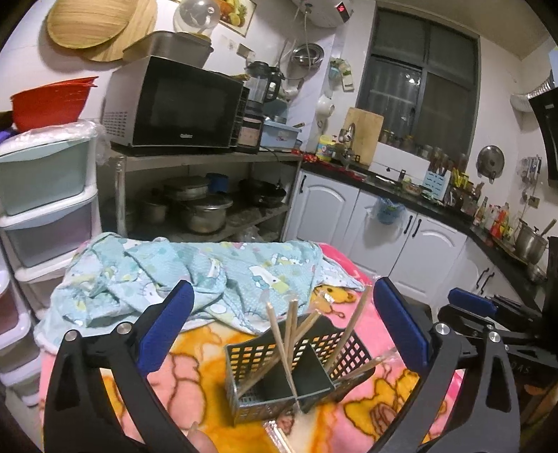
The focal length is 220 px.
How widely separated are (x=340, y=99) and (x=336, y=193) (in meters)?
0.98

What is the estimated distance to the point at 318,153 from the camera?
5.996ft

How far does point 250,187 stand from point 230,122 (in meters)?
0.68

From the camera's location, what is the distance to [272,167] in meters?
1.54

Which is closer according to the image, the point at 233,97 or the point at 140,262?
the point at 140,262

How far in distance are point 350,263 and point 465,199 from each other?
1465mm

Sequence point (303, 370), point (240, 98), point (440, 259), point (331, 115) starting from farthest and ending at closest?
point (331, 115) → point (440, 259) → point (240, 98) → point (303, 370)

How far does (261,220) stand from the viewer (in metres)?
1.23

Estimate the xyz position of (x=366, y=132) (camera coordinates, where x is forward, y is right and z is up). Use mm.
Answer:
(1642, 747, 794)

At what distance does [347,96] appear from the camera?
1.65 meters

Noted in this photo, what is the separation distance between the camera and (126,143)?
465mm

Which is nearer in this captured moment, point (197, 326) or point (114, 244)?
point (197, 326)

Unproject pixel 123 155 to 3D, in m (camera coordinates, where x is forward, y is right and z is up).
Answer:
(0.425, -0.386, 0.174)

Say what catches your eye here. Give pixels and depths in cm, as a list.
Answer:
- pink cartoon blanket [196, 381]: 24.9 cm
- black perforated utensil caddy [261, 356]: 23.5 cm

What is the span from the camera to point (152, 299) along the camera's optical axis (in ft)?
1.13

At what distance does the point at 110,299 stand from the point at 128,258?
0.12 metres

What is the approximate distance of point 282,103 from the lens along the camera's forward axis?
4.208 ft

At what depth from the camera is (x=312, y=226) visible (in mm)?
1540
